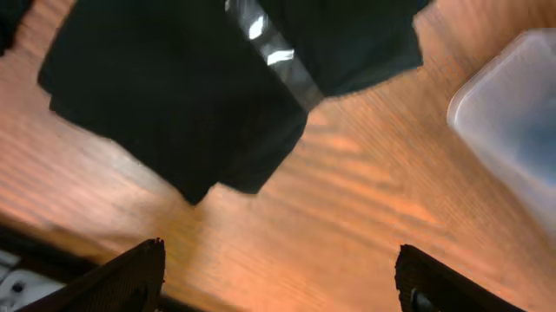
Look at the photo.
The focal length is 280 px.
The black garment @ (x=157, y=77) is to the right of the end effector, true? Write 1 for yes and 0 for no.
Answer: 0
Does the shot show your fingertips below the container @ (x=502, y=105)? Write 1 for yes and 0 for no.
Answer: 1.
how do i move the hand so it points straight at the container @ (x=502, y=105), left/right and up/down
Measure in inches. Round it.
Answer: Right 6 inches, up 1 inch.
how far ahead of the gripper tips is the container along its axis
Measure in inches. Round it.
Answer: About 5 inches.
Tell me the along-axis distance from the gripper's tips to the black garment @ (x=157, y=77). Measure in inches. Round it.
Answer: About 4 inches.
